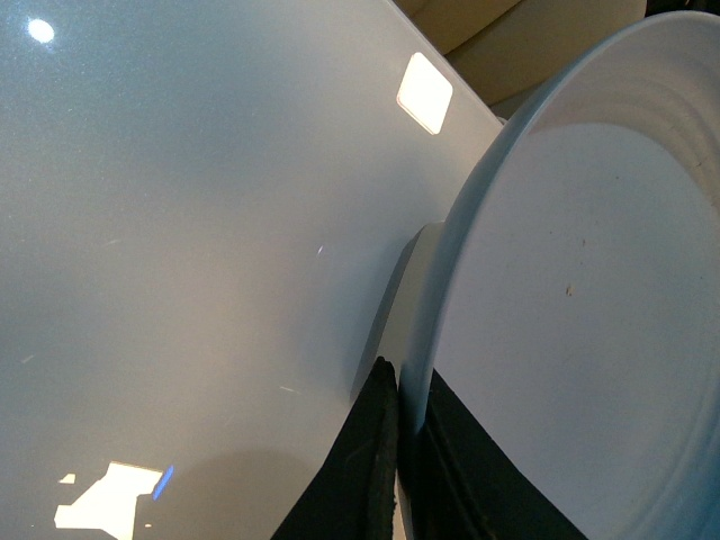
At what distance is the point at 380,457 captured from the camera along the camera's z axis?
0.070 metres

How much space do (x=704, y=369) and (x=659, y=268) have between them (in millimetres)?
57

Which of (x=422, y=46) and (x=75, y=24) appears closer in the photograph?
(x=75, y=24)

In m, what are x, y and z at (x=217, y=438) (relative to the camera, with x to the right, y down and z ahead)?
(-0.121, 0.139, 0.383)

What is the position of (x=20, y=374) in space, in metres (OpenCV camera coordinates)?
(-0.231, 0.067, 0.304)

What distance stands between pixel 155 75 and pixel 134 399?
0.262 m

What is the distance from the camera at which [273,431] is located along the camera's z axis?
0.415 meters

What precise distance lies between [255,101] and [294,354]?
9.57 inches

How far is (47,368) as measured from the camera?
0.313 metres

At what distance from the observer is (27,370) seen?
306mm

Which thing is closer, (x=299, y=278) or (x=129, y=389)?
(x=129, y=389)

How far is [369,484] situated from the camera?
6.5 cm

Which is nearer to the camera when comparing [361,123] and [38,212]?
[38,212]

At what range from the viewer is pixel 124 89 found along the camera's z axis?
13.85 inches

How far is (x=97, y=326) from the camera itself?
1.094 ft

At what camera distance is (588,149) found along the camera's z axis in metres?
0.137

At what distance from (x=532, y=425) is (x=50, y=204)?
13.48 inches
